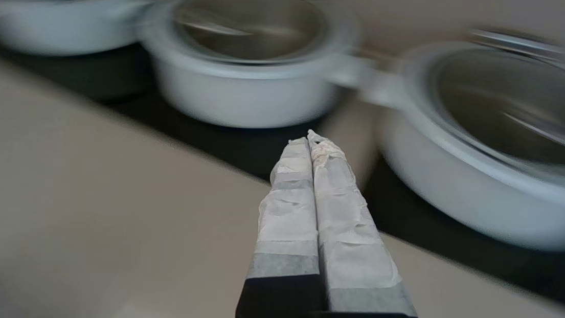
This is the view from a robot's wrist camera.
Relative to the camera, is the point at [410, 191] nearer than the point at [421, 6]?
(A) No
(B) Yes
B
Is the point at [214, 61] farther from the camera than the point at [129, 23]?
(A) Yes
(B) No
B
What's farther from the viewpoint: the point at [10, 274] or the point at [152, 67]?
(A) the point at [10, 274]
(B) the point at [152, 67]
B
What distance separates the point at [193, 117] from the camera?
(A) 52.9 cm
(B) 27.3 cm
A
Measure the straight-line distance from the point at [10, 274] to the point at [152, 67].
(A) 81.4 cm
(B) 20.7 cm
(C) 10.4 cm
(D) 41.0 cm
D
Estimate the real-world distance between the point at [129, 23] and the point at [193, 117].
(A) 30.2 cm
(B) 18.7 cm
A
